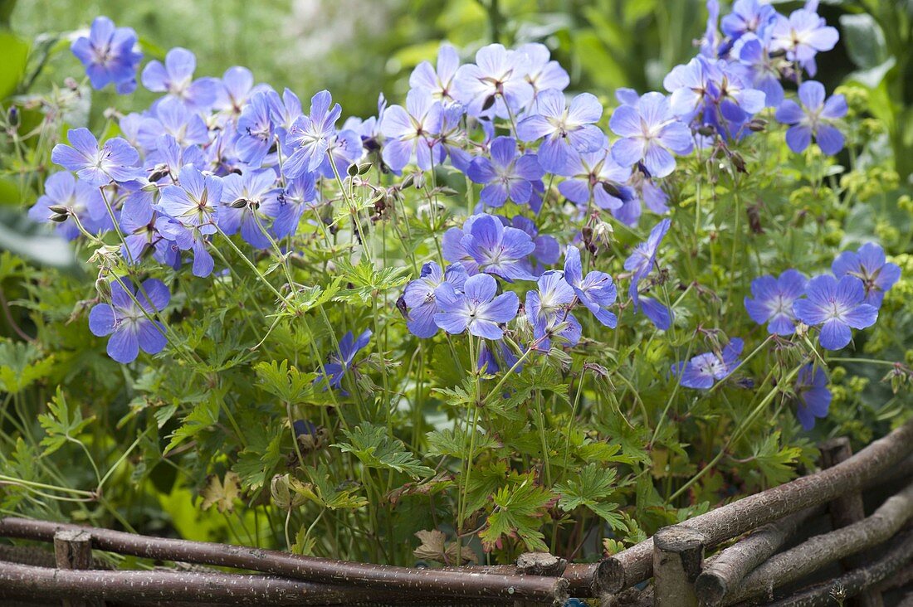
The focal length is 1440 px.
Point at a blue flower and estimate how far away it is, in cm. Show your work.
Pixel: (642, 271)
Opposite edges: (653, 226), (657, 327)
Size in pixels = sqrt((657 - 653)**2 + (327 - 226)**2) = 101 px
Real size ~ 4.5 cm
Distance = focal length * real size / size in pixels = 1440 * 4.5 / 101 = 64.2 cm
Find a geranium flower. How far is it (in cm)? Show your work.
Pixel: (98, 157)
Opposite edges: (54, 148), (144, 172)
Size in pixels = sqrt((144 - 54)**2 + (172 - 148)**2) = 93 px
Real size ~ 4.0 cm
Distance = focal length * real size / size in pixels = 1440 * 4.0 / 93 = 61.9 cm
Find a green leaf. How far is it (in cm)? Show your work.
Pixel: (382, 451)
Opposite edges: (343, 433), (432, 473)
Size in pixels = sqrt((432 - 343)**2 + (473 - 433)**2) = 98 px
Real size ~ 4.0 cm
Distance = focal length * real size / size in pixels = 1440 * 4.0 / 98 = 58.8 cm
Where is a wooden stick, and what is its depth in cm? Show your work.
Pixel: (747, 556)
Opposite edges: (697, 594), (819, 506)
Size in pixels = sqrt((819 - 697)**2 + (594 - 506)**2) = 150 px
Real size ~ 6.0 cm
Distance = focal length * real size / size in pixels = 1440 * 6.0 / 150 = 57.6 cm
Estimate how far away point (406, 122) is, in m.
0.63
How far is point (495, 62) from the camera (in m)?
0.63
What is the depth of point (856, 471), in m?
0.67
